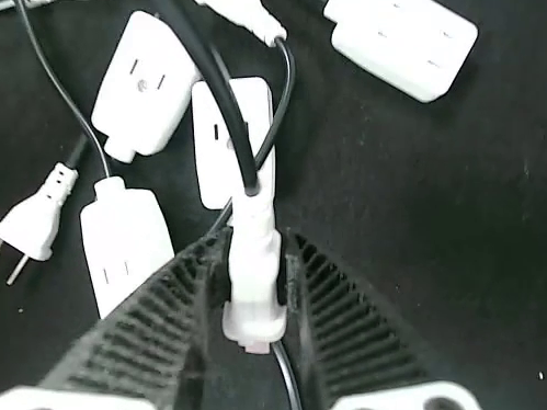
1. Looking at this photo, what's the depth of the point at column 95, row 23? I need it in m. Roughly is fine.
0.21 m
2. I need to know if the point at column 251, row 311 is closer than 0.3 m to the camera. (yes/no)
yes
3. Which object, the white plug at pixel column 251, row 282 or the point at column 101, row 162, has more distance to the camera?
the point at column 101, row 162
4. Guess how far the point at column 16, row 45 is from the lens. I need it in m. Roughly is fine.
0.21 m
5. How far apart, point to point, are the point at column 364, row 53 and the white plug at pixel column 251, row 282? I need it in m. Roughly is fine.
0.10 m
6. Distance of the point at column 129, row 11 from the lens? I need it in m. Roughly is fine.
0.21 m
